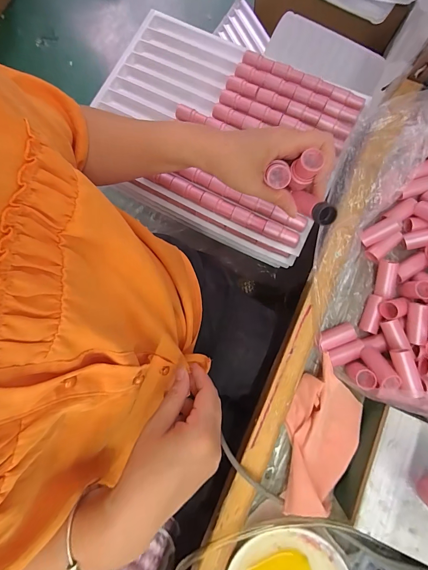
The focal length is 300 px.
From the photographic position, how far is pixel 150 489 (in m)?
0.264

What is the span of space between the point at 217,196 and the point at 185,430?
0.345 meters

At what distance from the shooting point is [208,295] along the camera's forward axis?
0.471 m

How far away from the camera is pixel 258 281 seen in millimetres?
871

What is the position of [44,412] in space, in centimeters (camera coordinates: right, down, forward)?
(-11.1, 8.0, 21.5)

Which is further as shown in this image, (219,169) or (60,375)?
(219,169)

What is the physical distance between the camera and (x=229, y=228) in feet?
1.631

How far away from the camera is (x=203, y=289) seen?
473mm

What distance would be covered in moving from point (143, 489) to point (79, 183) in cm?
23.8

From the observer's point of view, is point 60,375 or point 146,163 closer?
point 60,375

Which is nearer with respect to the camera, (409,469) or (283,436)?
(409,469)

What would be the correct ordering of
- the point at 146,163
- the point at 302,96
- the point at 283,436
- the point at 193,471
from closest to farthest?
the point at 193,471
the point at 146,163
the point at 283,436
the point at 302,96

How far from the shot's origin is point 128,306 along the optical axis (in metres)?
0.292

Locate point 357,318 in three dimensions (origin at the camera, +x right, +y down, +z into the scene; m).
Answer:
(0.182, 0.037, 0.395)

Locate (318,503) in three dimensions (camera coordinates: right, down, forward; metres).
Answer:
(0.108, 0.219, 0.354)

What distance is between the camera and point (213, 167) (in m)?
0.292

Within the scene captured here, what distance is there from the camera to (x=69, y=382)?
0.734ft

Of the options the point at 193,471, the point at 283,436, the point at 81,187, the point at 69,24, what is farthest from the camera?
the point at 69,24

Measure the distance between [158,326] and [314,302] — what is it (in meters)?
0.186

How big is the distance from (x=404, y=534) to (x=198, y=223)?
0.498m

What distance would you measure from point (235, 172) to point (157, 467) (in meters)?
0.264

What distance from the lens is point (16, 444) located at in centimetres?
20.3

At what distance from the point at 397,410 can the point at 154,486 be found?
0.253 m
